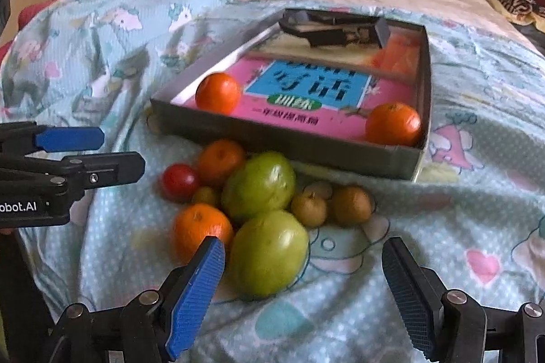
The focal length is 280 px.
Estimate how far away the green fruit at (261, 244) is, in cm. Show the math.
Actual size ~ 4.1 cm
Edges: (246, 222), (288, 285)
Apparent size = sqrt((288 - 246)**2 + (285 - 222)**2) = 76 px
Depth = focal length * actual size / apparent size = 280 * 4.1 / 76 = 15.1 cm
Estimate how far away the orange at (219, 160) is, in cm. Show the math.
Actual size ~ 3.8 cm
Edges: (201, 180), (237, 142)
Apparent size = sqrt((237 - 201)**2 + (180 - 142)**2) = 52 px
Depth = focal length * actual size / apparent size = 280 * 3.8 / 52 = 20.5 cm
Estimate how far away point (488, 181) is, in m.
0.186
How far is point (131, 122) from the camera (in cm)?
21.7
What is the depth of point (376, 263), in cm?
14.7
